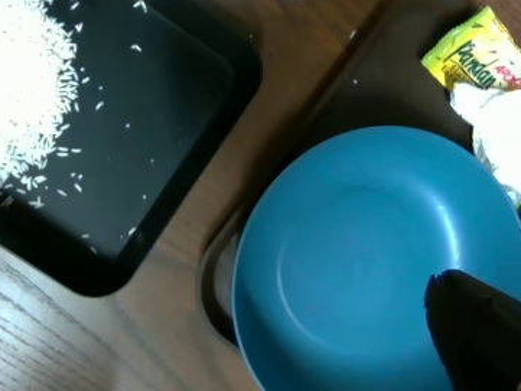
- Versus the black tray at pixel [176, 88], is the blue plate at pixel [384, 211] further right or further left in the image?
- right
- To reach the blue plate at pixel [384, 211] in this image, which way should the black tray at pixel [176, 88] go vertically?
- down
